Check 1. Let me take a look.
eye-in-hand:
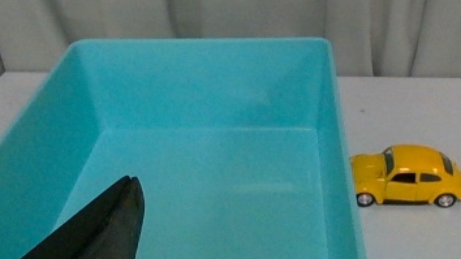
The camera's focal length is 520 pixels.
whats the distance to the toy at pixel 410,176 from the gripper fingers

34.4 centimeters

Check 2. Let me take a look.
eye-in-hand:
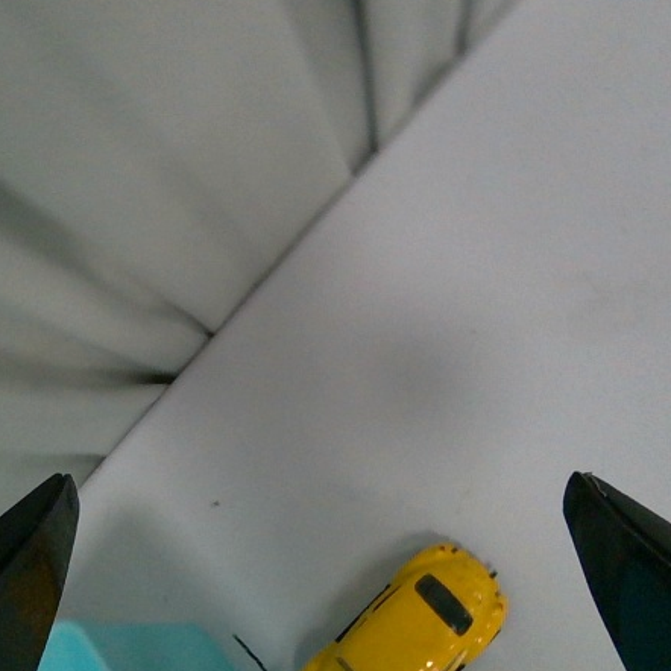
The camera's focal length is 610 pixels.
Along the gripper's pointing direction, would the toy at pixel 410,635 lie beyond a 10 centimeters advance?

no

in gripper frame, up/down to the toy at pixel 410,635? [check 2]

15.2 centimeters down

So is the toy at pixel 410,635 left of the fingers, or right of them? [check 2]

right

